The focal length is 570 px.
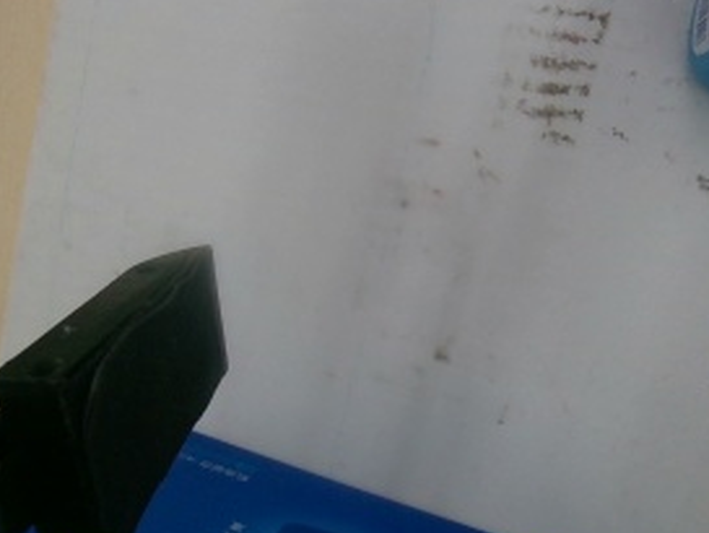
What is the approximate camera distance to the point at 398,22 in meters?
0.263

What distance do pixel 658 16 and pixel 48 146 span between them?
0.315 metres

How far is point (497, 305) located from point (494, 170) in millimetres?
64

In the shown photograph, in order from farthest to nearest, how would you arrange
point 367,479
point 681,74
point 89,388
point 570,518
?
1. point 367,479
2. point 570,518
3. point 681,74
4. point 89,388

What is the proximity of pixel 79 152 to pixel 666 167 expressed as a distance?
0.297 meters

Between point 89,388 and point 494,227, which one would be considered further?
point 494,227

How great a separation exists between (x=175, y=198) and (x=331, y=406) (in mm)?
135

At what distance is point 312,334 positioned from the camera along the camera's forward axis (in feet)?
0.955

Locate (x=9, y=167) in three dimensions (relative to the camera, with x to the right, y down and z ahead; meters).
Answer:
(-0.202, -0.059, 0.354)

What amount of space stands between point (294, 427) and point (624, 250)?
0.186 meters

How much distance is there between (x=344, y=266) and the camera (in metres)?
0.283

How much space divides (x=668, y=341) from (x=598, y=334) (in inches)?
1.23

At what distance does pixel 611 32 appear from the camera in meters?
0.238

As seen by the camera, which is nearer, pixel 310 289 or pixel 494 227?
pixel 494 227

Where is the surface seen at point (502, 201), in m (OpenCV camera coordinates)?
(0.070, -0.030, 0.258)

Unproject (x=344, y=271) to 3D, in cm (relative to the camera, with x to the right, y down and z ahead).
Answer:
(-0.4, 0.2, 28.3)

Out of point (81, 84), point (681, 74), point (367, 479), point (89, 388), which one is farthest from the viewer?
point (81, 84)

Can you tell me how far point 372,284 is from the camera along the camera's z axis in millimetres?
280

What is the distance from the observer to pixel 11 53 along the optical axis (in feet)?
1.136

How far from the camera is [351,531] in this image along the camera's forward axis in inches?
10.16

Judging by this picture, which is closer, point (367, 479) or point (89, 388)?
point (89, 388)

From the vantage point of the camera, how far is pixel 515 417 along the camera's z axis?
0.267 m

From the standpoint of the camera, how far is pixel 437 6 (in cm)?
25.8
